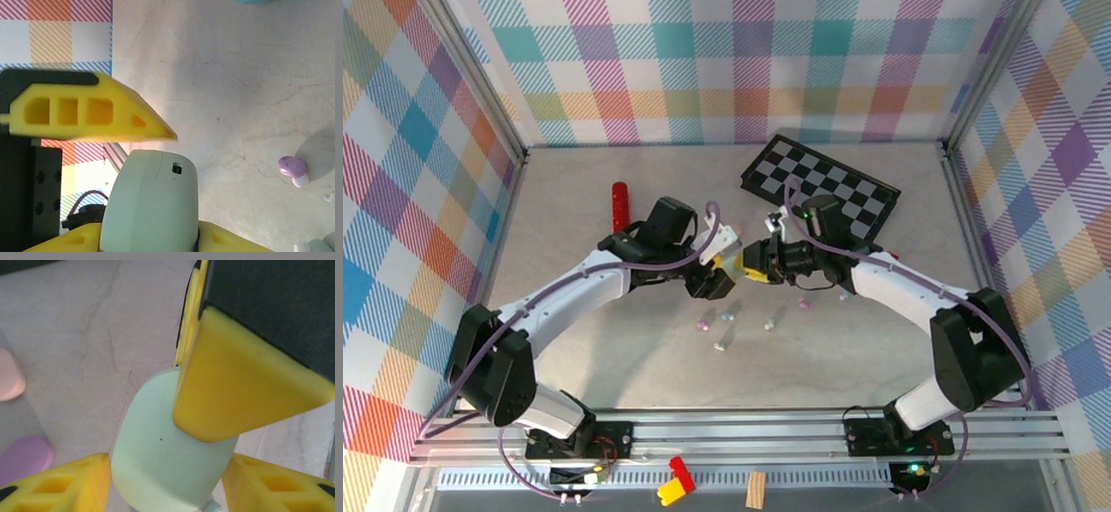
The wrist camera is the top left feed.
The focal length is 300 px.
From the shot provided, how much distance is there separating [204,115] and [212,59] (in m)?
0.065

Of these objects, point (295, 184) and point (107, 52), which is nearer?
point (295, 184)

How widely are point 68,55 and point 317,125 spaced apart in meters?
0.555

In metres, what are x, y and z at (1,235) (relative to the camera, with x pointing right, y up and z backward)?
(-0.075, -0.049, -0.129)

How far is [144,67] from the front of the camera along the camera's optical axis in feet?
1.625

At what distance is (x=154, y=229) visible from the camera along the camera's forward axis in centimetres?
7.6

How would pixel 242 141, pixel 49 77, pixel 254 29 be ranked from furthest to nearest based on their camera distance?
pixel 242 141 → pixel 254 29 → pixel 49 77

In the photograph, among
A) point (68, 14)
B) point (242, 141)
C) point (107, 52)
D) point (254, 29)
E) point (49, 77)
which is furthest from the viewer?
point (107, 52)

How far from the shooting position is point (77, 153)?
0.745 m

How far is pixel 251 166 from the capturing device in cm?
29.7

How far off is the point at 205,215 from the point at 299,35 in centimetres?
23.4

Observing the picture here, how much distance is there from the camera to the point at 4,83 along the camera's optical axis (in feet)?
0.357

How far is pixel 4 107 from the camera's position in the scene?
108 millimetres

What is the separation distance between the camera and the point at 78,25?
63.8 centimetres

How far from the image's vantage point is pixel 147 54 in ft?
1.567

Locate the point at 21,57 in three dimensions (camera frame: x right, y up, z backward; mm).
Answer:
(-305, 143, -605)

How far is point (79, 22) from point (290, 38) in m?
0.510

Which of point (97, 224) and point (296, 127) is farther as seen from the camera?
point (296, 127)

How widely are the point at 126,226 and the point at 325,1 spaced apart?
0.701 feet

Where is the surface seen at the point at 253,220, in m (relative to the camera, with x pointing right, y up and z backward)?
(0.084, -0.093, -0.301)

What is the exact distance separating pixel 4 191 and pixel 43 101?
0.052 metres

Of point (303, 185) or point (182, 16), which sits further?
point (182, 16)

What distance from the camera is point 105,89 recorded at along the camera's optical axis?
112 mm
